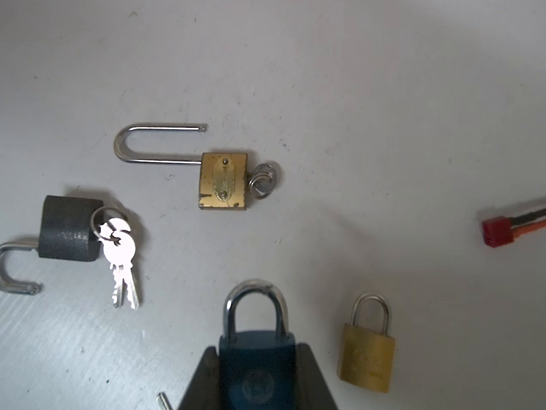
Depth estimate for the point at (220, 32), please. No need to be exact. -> 0.18 meters
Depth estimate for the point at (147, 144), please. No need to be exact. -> 0.17 meters
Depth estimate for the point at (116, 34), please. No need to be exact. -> 0.18 meters
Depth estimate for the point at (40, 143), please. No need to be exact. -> 0.17 meters
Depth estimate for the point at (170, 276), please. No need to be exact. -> 0.16 meters
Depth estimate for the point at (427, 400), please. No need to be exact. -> 0.15 meters
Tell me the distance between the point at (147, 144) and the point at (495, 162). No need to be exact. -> 0.20 meters
